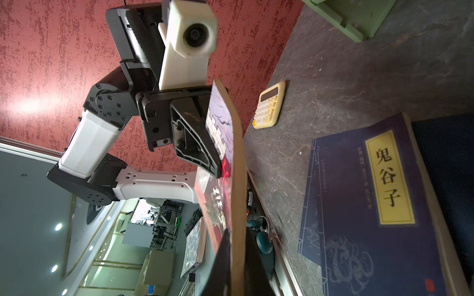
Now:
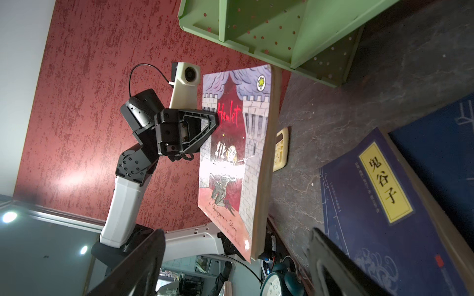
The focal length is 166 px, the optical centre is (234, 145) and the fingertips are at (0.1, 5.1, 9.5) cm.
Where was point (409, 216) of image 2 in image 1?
[408, 227]
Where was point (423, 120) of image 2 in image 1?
[460, 118]
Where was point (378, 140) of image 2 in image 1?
[396, 130]
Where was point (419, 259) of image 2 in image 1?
[402, 271]
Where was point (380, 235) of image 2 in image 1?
[365, 230]
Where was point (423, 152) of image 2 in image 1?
[447, 158]
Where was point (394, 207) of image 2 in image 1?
[391, 210]
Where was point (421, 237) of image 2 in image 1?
[413, 253]
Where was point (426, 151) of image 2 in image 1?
[451, 158]
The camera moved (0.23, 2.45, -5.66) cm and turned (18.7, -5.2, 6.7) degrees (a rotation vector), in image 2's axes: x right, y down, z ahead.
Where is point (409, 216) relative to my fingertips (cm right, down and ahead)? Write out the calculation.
In image 1: (408, 227)
Lens distortion: small
Corrected for the turn = (408, 227) rotated by (-18.7, 5.2, -6.7) degrees = (513, 296)
Disparity in x = 513 - 409 = 104 px
Pixels from centre = 513 - 234 = 279 px
Depth = (focal length * move right - pixels from centre * move ahead) / disparity = (166 * 0.23 - 279 * (-5.66)) / 104 = (38.18 - (-1579.14)) / 104 = 1617.32 / 104 = 15.6 cm
Right of the camera ~ 16.5 cm
Down from the camera ~ 6.3 cm
Offset = (right, down, depth) - fingertips = (16.5, 6.3, 15.6) - (0.1, 5.1, 9.5) = (16.4, 1.2, 6.1) cm
If I closed now, would that point be between the fingertips? no
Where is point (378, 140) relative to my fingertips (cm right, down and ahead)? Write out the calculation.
In image 1: (396, 130)
Lens distortion: small
Corrected for the turn = (396, 130) rotated by (-18.7, 5.2, -6.7) degrees = (429, 164)
Disparity in x = 429 - 378 = 51 px
Pixels from centre = 429 - 234 = 195 px
Depth = (focal length * move right - pixels from centre * move ahead) / disparity = (166 * 0.23 - 195 * (-5.66)) / 51 = (38.18 - (-1103.7)) / 51 = 1141.88 / 51 = 22.4 cm
Right of the camera ~ 19.5 cm
Down from the camera ~ -0.5 cm
Offset = (right, down, depth) - fingertips = (19.5, -0.5, 22.4) - (0.1, 5.1, 9.5) = (19.4, -5.6, 12.9) cm
If I closed now, would that point be between the fingertips? no
